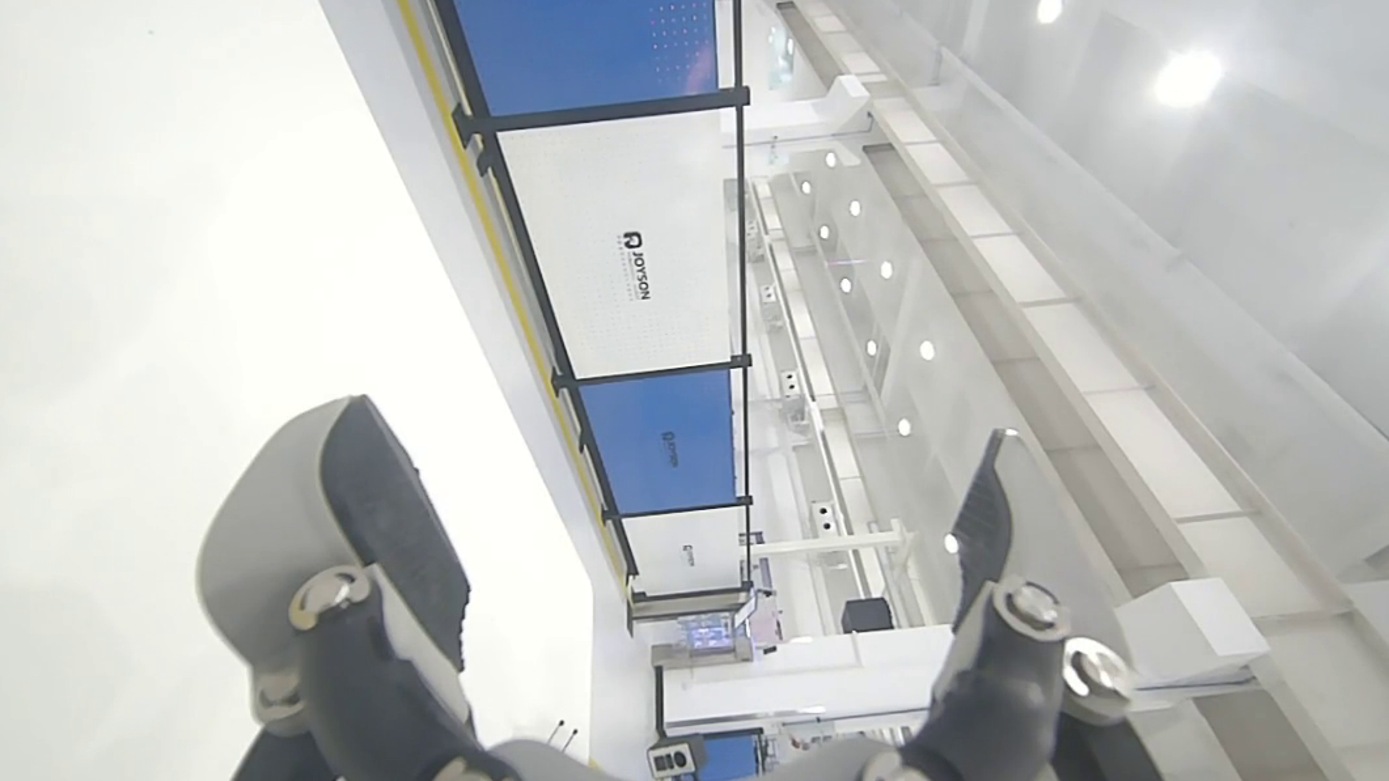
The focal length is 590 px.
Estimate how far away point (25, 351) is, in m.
0.18
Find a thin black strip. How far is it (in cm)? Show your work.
Position in the image: (737, 96)
Edge pixels: (458, 126), (749, 95)
Span in pixels = √((749 - 458)² + (126 - 95)²) = 293 px
Real span ≈ 104.8 cm
Depth = focal length × real span / span in pixels = 590 × 104.8 / 293 = 211.0 cm
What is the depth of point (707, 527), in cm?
391.3
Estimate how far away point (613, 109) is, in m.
2.17
